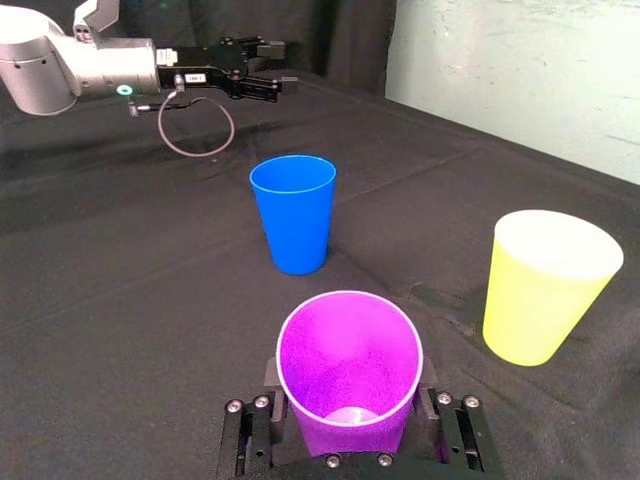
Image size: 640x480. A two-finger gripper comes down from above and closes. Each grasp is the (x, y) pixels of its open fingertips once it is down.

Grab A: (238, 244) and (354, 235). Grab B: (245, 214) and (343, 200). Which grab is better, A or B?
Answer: B

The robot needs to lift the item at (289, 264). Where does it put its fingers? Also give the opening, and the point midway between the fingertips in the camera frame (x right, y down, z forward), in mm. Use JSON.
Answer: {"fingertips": [[241, 212], [349, 203]], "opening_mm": 84, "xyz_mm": [-22, -30, 308]}

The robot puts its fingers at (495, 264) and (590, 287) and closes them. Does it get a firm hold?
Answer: No

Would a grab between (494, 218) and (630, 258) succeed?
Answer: No

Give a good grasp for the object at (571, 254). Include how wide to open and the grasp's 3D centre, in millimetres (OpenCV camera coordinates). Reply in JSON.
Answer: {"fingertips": [[469, 255], [624, 308]], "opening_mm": 85, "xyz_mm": [127, 20, 230]}

